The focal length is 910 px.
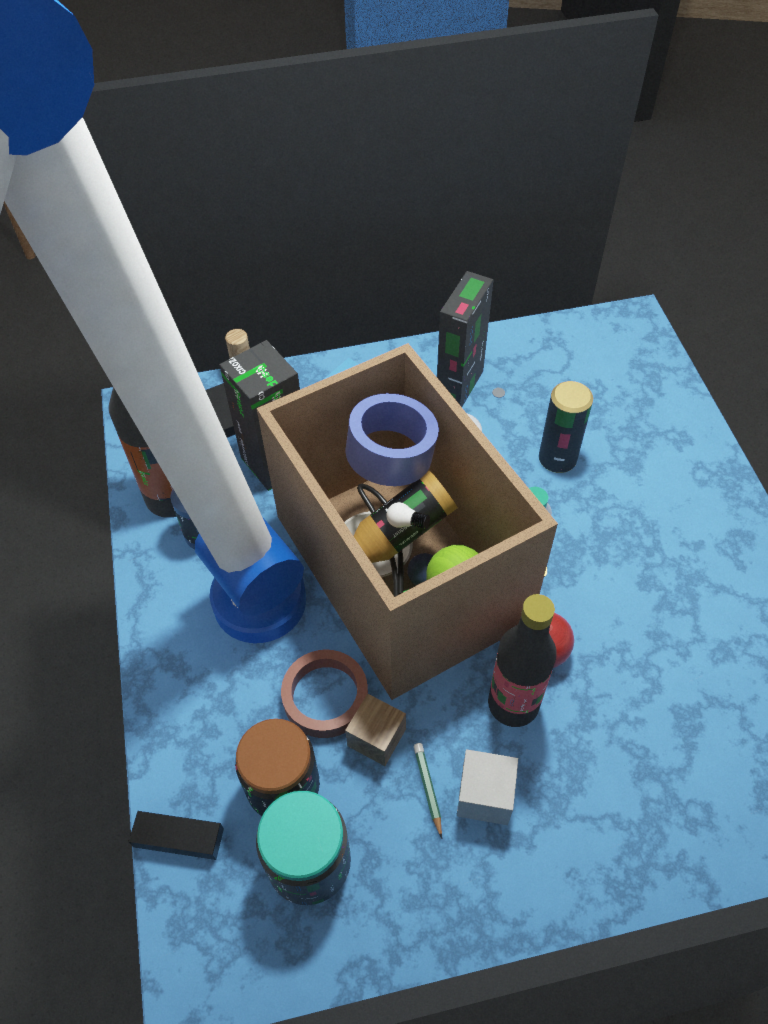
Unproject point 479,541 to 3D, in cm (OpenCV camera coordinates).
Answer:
(11.8, 3.7, 113.1)

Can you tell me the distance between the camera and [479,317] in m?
1.218

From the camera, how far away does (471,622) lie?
101.8cm

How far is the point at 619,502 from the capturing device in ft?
4.009

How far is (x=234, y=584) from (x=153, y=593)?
7.50 inches

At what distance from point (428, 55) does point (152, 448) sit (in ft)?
2.548

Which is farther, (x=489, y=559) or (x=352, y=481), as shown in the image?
(x=352, y=481)

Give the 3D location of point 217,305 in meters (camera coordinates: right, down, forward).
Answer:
(-0.280, -0.348, 1.539)

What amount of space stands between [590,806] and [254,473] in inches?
23.86

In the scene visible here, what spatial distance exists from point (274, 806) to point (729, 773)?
50.6 centimetres

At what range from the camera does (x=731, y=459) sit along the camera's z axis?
1.260 metres

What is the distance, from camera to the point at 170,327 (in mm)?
710

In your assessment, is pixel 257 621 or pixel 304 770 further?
pixel 257 621

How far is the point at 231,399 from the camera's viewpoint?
1.153 meters

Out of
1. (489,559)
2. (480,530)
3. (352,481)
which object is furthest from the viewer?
(352,481)

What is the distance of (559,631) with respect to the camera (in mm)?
1048

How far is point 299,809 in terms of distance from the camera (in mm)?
888
